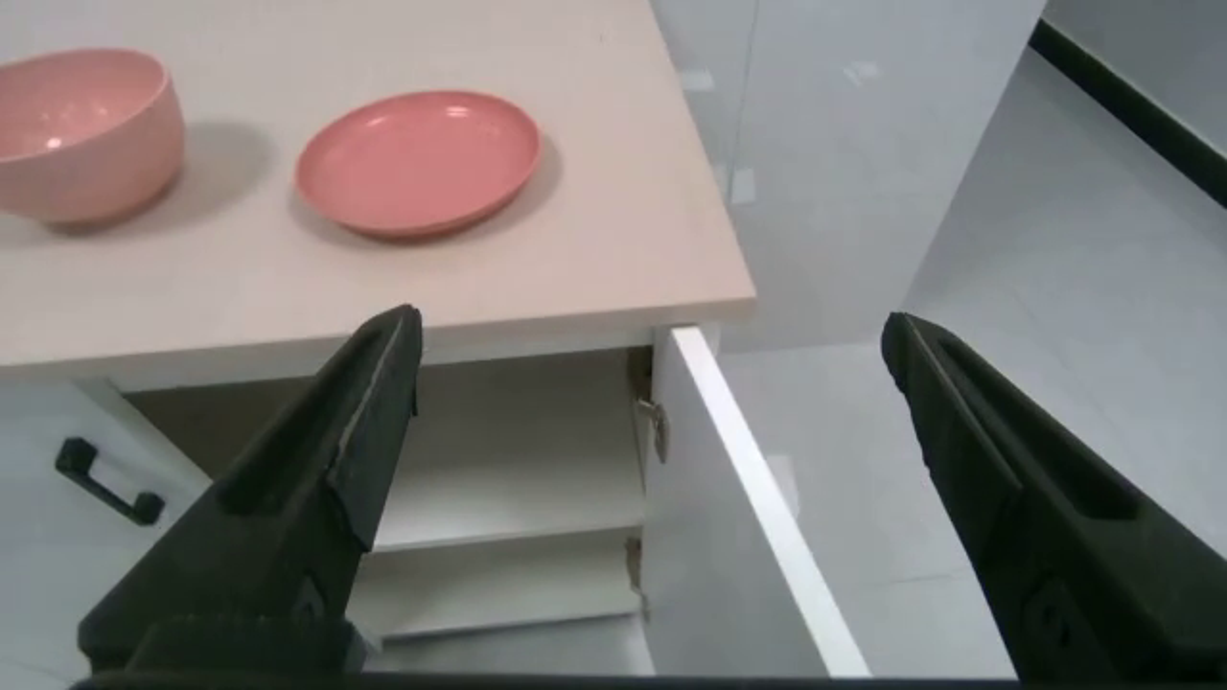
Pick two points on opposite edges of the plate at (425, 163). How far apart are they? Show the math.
Physical size ≈ 17.1 cm
Edge pixels: (300, 195), (542, 135)
Apparent size = sqrt((542 - 300)^2 + (195 - 135)^2) = 249 px
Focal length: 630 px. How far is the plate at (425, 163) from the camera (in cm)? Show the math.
Depth = focal length * physical size / apparent size = 630 * 17.1 / 249 = 43.3 cm
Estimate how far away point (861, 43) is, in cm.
91.7
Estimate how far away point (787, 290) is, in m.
1.339
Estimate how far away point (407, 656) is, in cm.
96.8
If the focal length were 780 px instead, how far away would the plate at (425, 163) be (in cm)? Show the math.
Depth = focal length * physical size / apparent size = 780 * 17.1 / 249 = 53.6 cm
